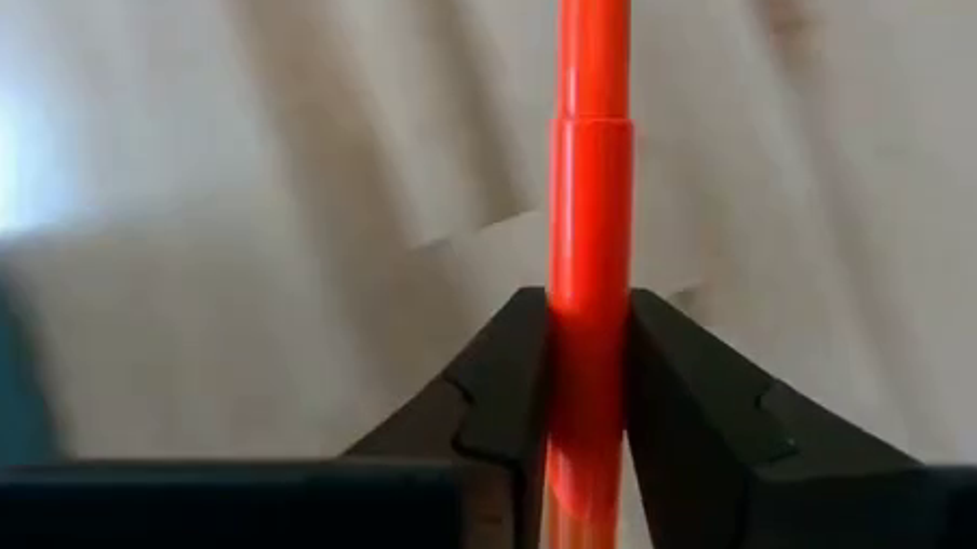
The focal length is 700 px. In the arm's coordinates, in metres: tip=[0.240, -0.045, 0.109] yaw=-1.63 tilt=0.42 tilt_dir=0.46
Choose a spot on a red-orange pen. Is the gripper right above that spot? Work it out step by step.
Red-orange pen: pixel (593, 128)
Where the gripper would land: (597, 323)
Gap right in the picture: about 0.002 m
Gap up in the picture: about 0.029 m
Picture right, in the arm's axes = (cos(yaw), sin(yaw)) = (cos(-1.63), sin(-1.63)) = (-0.059, -0.998)
Picture up, in the arm's axes = (-sin(yaw), cos(yaw)) = (0.998, -0.059)
Move = gap right * picture right + gap up * picture up = 0.002 * (-0.059, -0.998) + 0.029 * (0.998, -0.059) = (0.029, -0.004) m
Goal = tip + move = (0.240, -0.045) + (0.029, -0.004) = (0.269, -0.049) m
Length of the move = sqrt(0.029^2 + (-0.004)^2) = 0.029 m
Lined up (within 0.02 m)? 0.029 >= 0.02, so no
